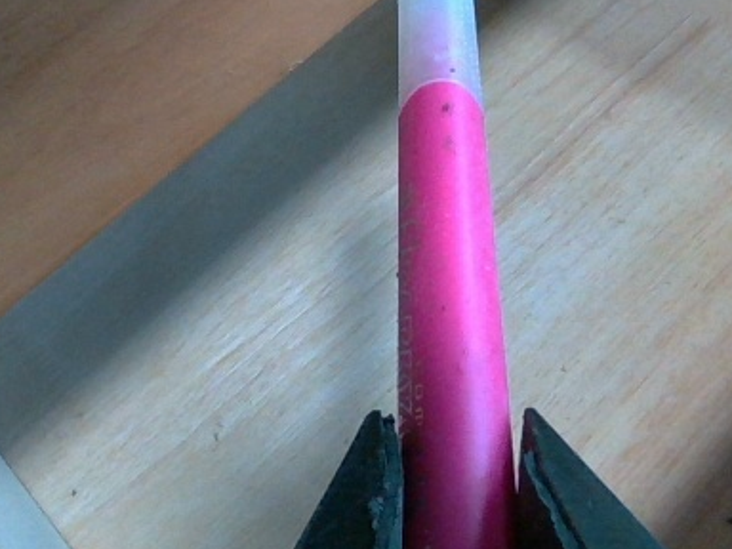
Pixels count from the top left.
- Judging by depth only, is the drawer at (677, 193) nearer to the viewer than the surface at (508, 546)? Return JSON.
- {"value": false}
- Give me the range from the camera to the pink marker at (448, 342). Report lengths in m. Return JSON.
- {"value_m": 0.10}
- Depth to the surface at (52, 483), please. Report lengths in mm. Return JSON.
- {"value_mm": 241}
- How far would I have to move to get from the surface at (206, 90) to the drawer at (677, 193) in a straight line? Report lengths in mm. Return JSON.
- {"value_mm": 170}
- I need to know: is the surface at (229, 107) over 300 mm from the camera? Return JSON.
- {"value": false}
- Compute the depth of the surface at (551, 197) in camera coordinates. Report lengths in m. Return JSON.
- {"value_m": 0.26}
